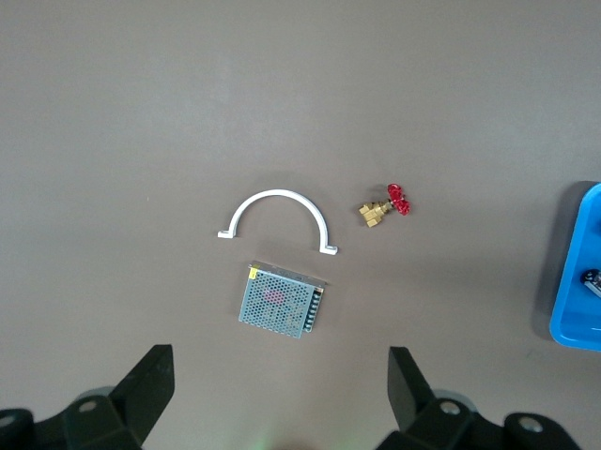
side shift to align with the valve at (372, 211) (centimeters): 11.8 to the right
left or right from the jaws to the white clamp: right
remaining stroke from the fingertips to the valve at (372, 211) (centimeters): 41.4
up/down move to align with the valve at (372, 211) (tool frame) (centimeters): 5.4 up
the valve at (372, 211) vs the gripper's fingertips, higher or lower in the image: higher
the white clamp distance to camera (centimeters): 59.0
